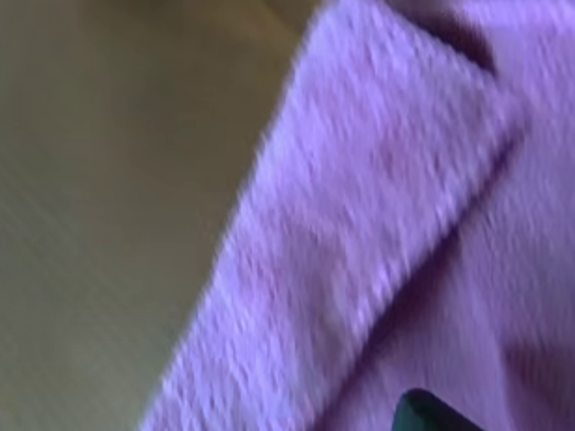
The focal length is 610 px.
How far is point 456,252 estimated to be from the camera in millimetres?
120

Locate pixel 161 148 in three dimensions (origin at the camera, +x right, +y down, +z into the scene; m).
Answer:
(-0.037, -0.019, 0.172)

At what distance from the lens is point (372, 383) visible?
12.7 cm

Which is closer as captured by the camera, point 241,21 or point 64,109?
point 241,21

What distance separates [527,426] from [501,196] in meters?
0.041

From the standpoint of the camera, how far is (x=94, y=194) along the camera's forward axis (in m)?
0.182

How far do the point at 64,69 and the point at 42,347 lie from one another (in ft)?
0.308

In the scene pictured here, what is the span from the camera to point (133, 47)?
0.603 feet

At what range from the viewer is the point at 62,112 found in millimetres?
195

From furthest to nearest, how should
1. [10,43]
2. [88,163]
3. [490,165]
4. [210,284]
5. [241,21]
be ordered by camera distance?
[10,43] → [88,163] → [241,21] → [210,284] → [490,165]

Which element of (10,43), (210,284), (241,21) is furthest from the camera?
(10,43)

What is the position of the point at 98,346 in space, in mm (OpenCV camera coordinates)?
(-56, 38, 172)

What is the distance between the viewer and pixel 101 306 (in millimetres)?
173

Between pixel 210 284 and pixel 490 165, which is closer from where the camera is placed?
pixel 490 165

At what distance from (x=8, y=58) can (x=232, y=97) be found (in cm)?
11.0

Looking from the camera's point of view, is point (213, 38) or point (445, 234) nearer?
point (445, 234)

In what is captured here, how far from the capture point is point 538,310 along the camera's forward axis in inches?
4.57

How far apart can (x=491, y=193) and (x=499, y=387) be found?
0.036m

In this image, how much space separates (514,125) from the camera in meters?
0.114

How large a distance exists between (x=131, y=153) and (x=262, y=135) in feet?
0.150

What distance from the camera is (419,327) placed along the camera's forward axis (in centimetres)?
12.4

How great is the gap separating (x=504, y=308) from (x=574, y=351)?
0.013m

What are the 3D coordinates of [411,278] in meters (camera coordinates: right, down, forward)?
(0.023, 0.012, 0.122)
